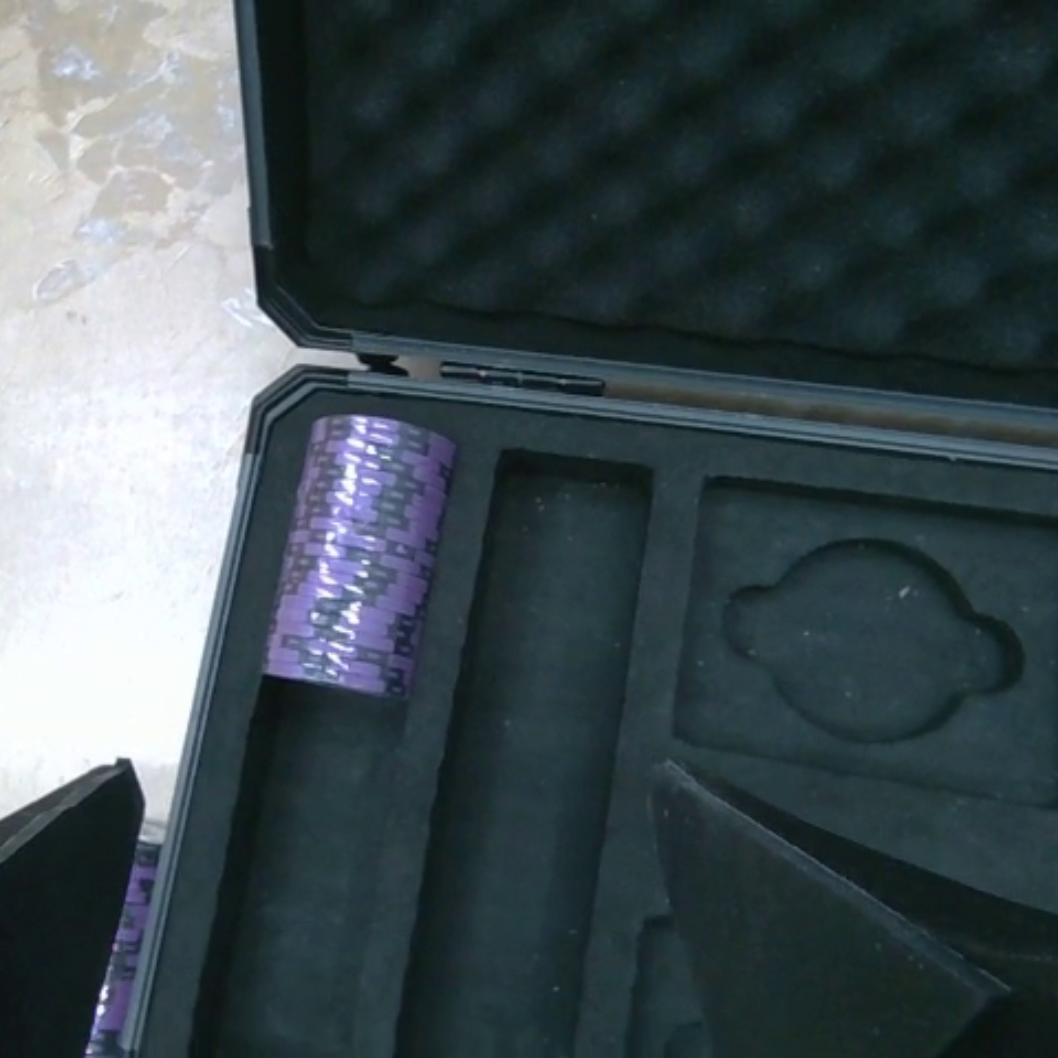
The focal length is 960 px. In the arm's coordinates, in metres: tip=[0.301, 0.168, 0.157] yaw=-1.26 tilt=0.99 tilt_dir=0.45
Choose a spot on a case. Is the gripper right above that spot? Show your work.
Case: pixel (909, 578)
Where the gripper would land: (483, 774)
Offset right in the image ≈ 0.111 m
Offset up in the image ≈ 0.048 m
Image right, in the arm's axes = (cos(yaw), sin(yaw)) = (cos(-1.26), sin(-1.26)) = (0.306, -0.952)
Image up, in the arm's axes = (-sin(yaw), cos(yaw)) = (0.952, 0.306)
Move = offset right × image right + offset up × image up = 0.111 × (0.306, -0.952) + 0.048 × (0.952, 0.306) = (0.080, -0.091) m
Target = tip + move = (0.301, 0.168) + (0.080, -0.091) = (0.381, 0.077) m
Length of the move = √(0.080² + (-0.091)²) = 0.121 m
Lined up (within 0.02 m)? 0.121 ≥ 0.02, so no
